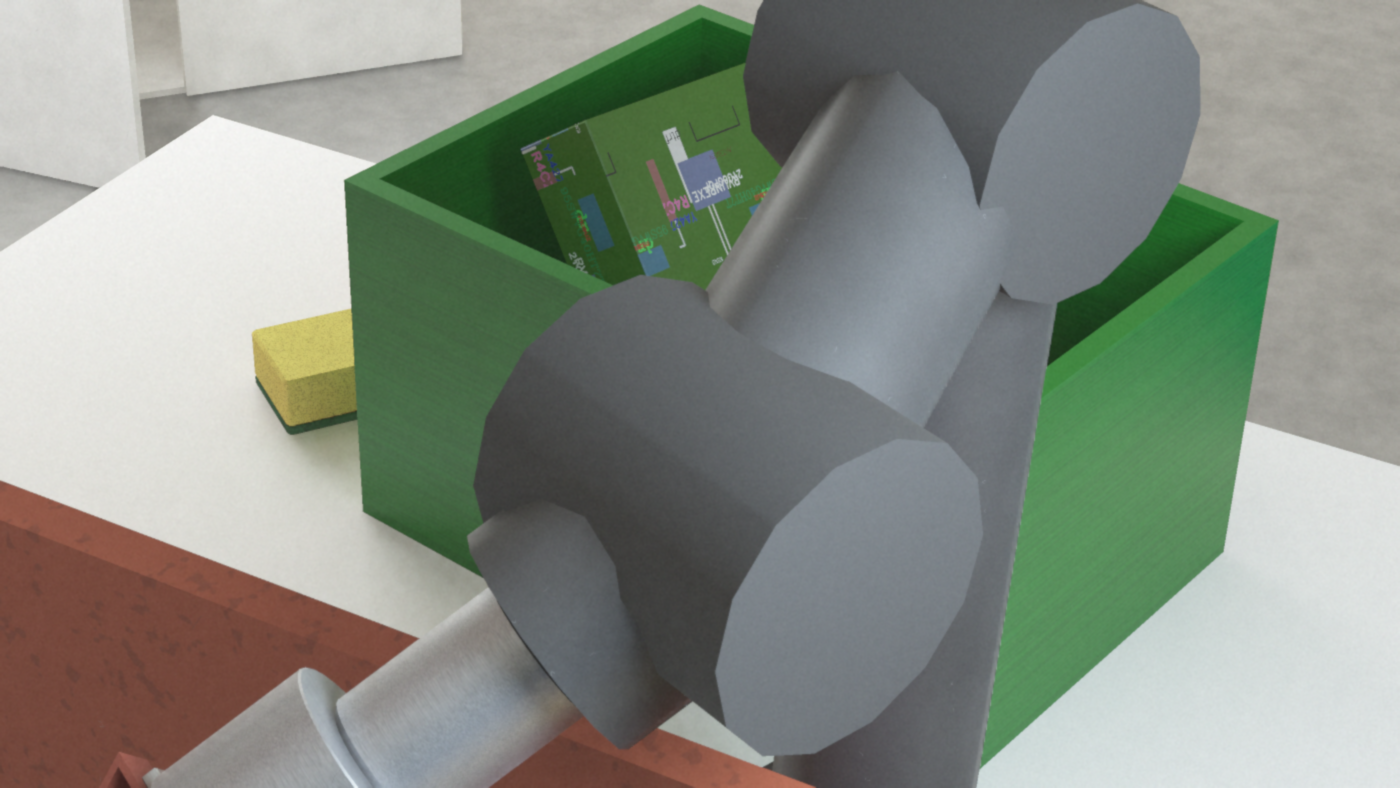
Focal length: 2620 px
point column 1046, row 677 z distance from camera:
1.4 meters
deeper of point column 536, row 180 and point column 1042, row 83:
point column 536, row 180
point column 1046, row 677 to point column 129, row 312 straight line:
0.7 meters
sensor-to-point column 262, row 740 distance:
0.8 meters
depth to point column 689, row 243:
1.4 meters
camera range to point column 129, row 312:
1.7 meters
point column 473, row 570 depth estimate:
1.5 meters
